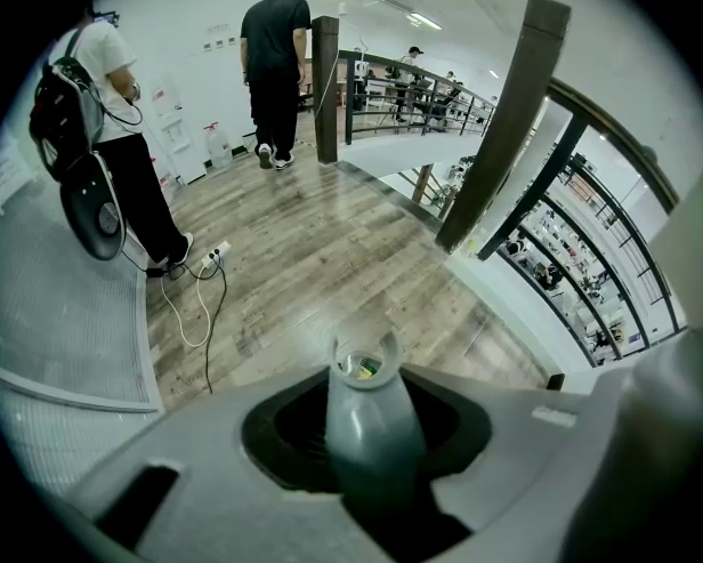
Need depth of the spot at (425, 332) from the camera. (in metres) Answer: 0.777 m
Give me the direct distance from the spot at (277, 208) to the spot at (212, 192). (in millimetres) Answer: 973 mm
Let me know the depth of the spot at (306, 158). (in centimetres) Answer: 170.1 cm
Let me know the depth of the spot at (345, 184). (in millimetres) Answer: 1386 mm
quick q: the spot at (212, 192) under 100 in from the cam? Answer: yep
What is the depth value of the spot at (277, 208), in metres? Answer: 1.218 m
